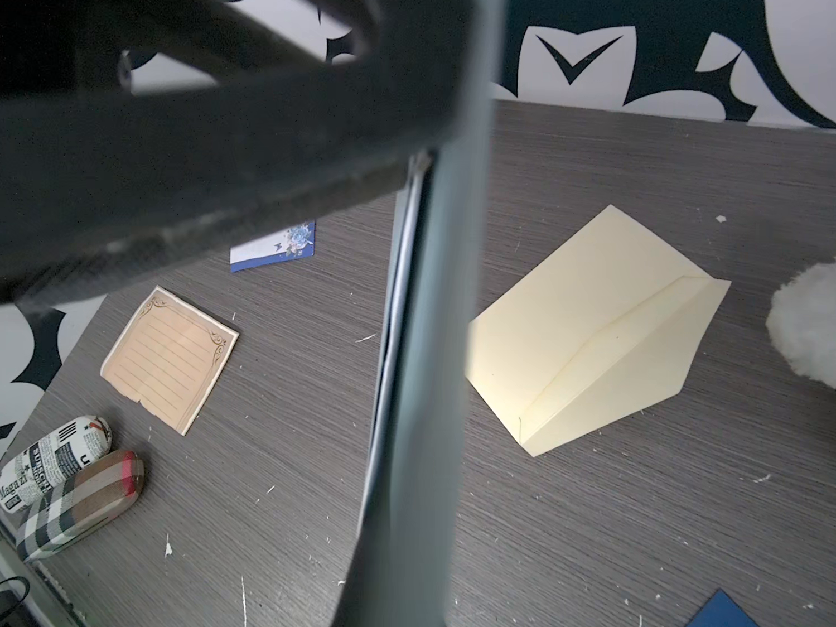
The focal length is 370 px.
Q1. The length of the envelope at (585, 343) is what? I need it in mm. Digits only.
A1. 217

Q2. which is deeper the envelope at (585, 343) or the brown lined sheet at (165, 361)
A2. brown lined sheet

Q3. What distance is there between the envelope at (585, 343) and the brown lined sheet at (165, 361)? I need it in mm. Digits only.
A3. 487

